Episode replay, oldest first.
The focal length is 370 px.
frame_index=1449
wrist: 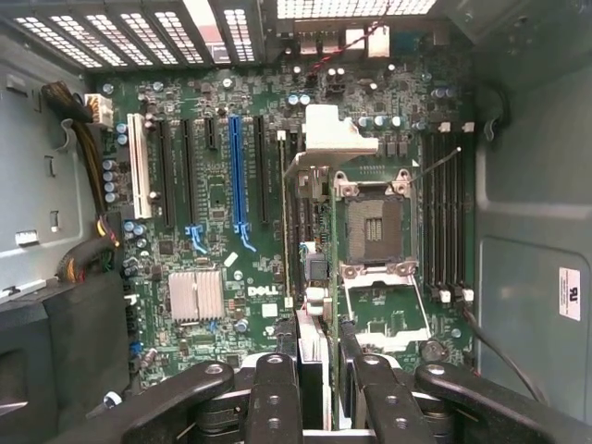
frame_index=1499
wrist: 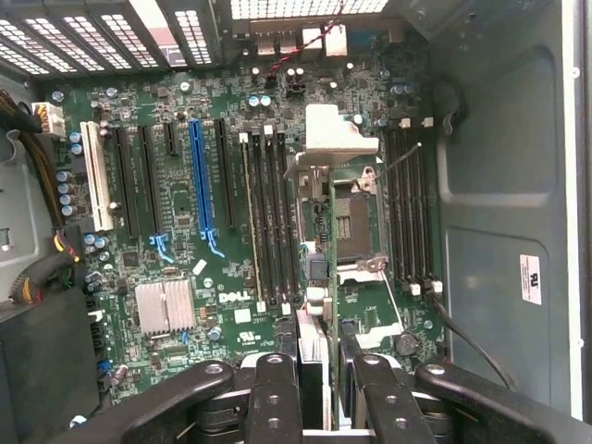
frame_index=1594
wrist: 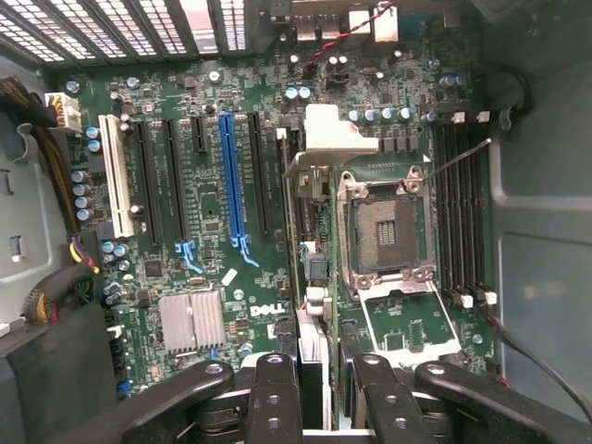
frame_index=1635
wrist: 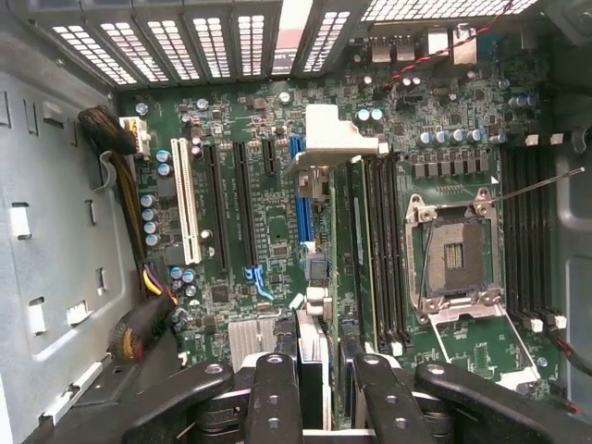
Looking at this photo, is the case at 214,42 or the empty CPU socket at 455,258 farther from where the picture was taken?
The empty CPU socket.
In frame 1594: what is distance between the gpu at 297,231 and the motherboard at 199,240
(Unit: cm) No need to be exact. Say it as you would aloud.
Seven centimetres.
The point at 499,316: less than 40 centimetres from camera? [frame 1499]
Yep.
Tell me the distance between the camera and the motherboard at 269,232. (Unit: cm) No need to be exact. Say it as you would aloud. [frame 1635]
Twenty-seven centimetres.
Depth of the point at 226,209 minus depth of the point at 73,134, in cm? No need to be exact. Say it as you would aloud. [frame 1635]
Eight centimetres.
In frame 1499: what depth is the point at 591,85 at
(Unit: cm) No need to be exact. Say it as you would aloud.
Eighteen centimetres.
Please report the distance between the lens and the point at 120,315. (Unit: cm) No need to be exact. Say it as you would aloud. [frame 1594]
Twenty-seven centimetres.
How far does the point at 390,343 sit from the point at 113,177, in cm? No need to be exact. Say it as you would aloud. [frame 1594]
Twenty-five centimetres.
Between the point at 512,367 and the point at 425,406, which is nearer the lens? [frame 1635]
The point at 425,406.
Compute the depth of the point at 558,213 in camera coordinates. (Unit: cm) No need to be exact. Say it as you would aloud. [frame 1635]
Twenty-nine centimetres.
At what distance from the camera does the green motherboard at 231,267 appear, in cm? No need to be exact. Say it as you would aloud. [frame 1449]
Thirty-two centimetres.
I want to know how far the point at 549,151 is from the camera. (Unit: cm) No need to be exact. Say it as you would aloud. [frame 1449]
Twenty-four centimetres.
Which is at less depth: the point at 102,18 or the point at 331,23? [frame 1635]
The point at 102,18.
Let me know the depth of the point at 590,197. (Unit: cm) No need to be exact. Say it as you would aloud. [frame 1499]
Eighteen centimetres.
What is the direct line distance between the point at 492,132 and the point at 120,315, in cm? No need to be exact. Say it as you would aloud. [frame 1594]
Thirty-three centimetres.
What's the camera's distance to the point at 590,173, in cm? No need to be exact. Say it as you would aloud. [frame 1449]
Twenty centimetres.
